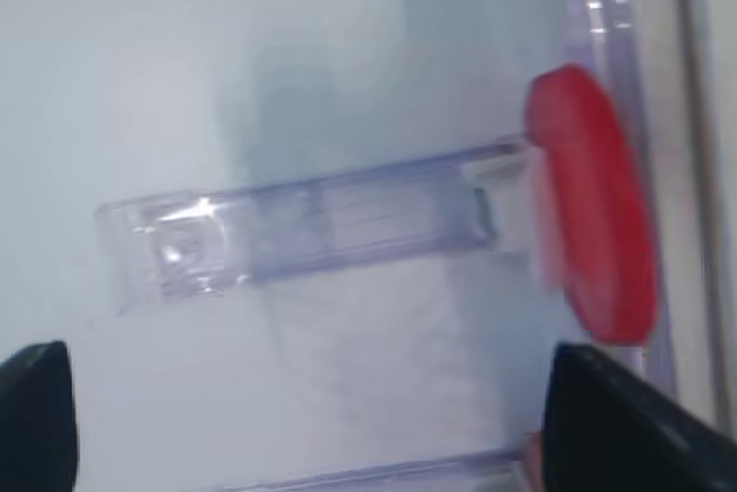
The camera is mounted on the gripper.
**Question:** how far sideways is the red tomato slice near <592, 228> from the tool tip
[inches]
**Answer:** 3.0 inches right

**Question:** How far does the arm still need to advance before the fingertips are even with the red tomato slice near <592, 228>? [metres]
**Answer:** 0.090 metres

